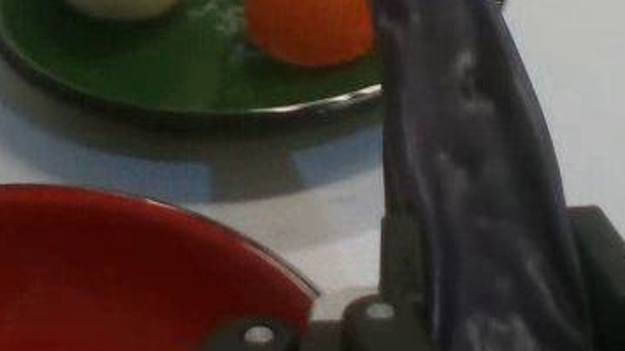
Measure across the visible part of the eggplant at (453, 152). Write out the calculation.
True size ≈ 2.8 cm
Endpoints: (386, 168), (548, 131)
Size in pixels = sqrt((548 - 386)^2 + (168 - 131)^2) = 166 px
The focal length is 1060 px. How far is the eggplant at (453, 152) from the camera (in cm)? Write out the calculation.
Depth = focal length * true size / size in pixels = 1060 * 2.8 / 166 = 17.9 cm
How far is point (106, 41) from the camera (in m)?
0.462
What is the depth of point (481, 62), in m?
0.185
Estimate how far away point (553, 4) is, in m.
0.487
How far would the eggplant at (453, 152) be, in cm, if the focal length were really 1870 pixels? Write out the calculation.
Depth = focal length * true size / size in pixels = 1870 * 2.8 / 166 = 31.5 cm
